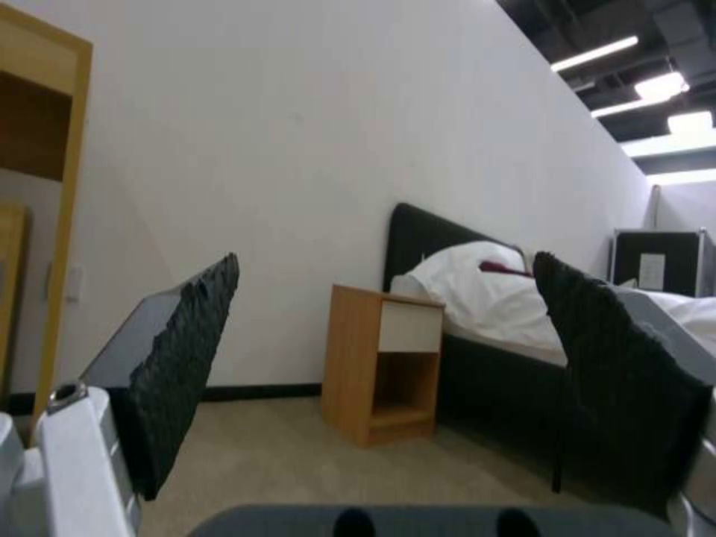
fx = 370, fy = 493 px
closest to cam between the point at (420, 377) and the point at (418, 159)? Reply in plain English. In the depth comparison of the point at (420, 377) and the point at (418, 159), the closer one is the point at (420, 377).
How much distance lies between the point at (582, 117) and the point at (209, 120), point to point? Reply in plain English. The vector from the point at (582, 117) to the point at (209, 120) has a length of 3.21 m.
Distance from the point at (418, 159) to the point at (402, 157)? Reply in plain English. distance from the point at (402, 157) to the point at (418, 159) is roughly 0.13 m
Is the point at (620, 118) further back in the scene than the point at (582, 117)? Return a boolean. true
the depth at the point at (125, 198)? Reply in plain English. The distance between the lens and the point at (125, 198) is 1.33 m.
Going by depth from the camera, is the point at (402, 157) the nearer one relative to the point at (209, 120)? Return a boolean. false
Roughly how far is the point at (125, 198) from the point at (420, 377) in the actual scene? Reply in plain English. In the real scene, the point at (125, 198) and the point at (420, 377) are separated by 1.29 m, point to point.
